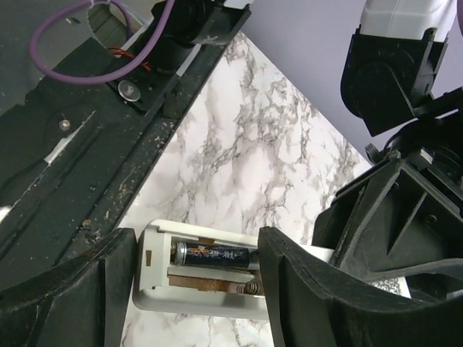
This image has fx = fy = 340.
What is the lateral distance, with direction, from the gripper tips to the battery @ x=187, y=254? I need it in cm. left 0.4
